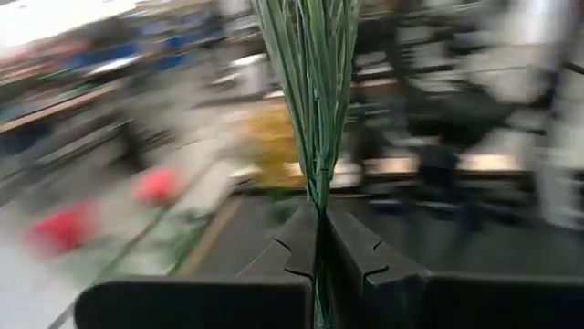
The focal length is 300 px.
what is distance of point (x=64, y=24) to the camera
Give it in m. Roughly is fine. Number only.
3.4
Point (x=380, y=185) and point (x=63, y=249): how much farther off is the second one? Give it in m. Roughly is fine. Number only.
1.6
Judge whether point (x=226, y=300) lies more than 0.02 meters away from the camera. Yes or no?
Yes.
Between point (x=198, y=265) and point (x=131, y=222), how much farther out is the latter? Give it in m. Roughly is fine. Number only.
1.8
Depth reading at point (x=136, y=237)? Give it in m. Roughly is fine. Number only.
2.3
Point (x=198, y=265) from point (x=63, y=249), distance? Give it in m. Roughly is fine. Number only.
2.4
